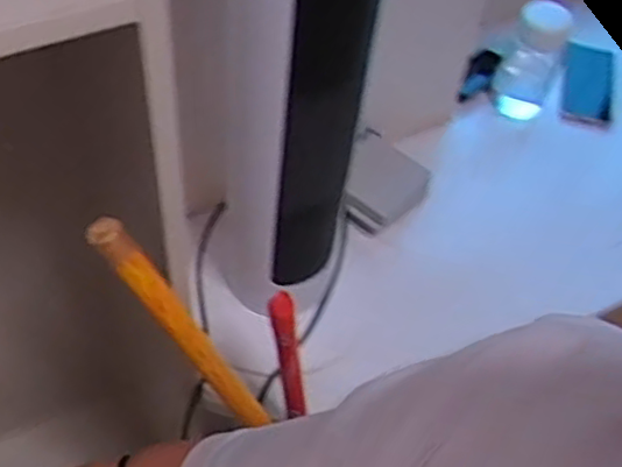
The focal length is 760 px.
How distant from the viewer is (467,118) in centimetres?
101.5

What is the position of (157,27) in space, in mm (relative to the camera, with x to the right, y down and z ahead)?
(-86, -116, 429)

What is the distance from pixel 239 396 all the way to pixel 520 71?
0.611 m

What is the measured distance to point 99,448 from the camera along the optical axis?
149.3cm

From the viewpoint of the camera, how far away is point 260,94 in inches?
25.40

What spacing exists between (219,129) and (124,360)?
75.1 cm

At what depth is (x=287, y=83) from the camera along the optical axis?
62.9 centimetres

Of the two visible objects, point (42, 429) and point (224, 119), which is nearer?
point (224, 119)

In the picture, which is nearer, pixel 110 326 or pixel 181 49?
pixel 181 49

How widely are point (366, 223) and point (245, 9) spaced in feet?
1.390

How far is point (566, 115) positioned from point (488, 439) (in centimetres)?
84.5

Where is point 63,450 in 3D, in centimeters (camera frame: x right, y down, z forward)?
(-47.1, 41.2, 144.1)

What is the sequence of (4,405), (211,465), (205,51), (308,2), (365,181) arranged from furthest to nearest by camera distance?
1. (4,405)
2. (365,181)
3. (205,51)
4. (308,2)
5. (211,465)

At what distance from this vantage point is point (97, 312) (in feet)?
3.926

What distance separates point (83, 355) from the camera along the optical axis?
128.0 centimetres

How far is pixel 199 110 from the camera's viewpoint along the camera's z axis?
678mm

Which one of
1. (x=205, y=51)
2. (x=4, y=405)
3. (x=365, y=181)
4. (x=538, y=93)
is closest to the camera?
(x=205, y=51)

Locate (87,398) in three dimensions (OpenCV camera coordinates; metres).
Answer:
(-0.406, 0.301, 1.380)

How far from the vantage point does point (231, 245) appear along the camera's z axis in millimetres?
811

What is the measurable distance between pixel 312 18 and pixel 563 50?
55.1 cm

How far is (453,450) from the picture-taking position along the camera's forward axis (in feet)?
0.949

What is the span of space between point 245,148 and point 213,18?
0.163 metres
